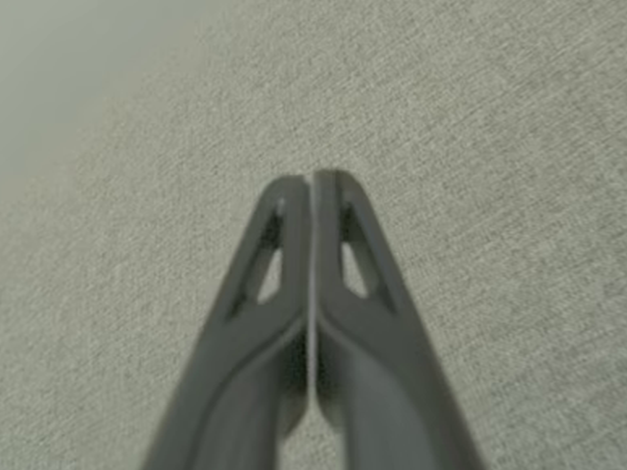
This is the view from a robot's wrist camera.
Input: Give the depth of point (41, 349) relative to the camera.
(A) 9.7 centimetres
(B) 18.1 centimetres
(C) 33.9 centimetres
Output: (C) 33.9 centimetres
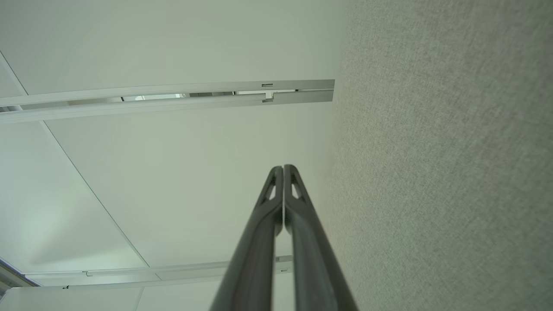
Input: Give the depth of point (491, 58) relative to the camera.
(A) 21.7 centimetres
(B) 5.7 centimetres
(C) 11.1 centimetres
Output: (C) 11.1 centimetres
